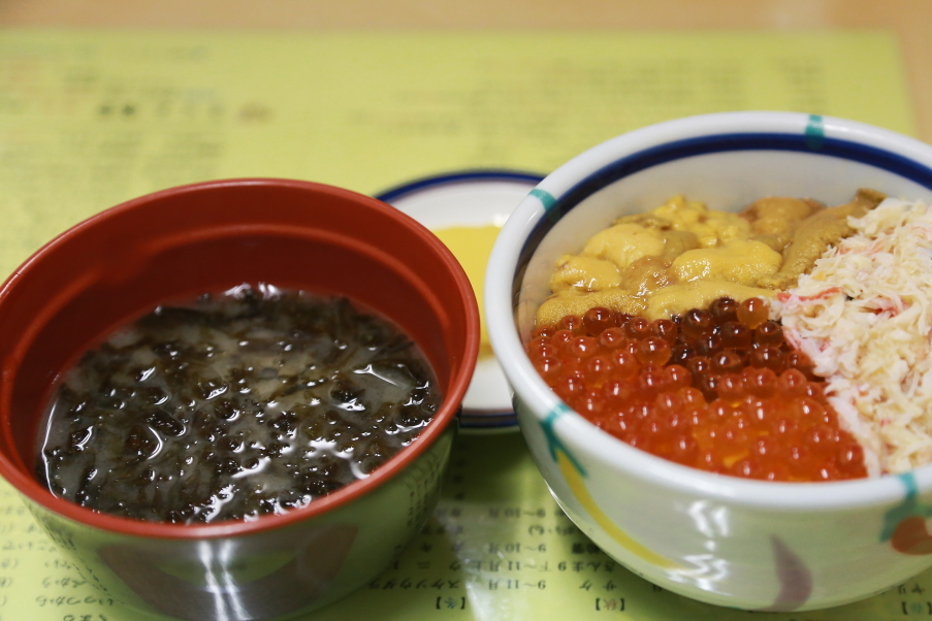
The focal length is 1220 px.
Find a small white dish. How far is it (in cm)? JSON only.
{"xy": [471, 213], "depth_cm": 36.3}
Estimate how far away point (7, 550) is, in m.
0.302
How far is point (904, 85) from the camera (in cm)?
41.6
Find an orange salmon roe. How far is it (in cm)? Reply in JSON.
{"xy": [702, 390], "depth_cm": 26.9}
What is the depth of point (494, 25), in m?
0.446
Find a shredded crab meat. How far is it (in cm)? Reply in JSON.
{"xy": [916, 332], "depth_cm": 26.8}
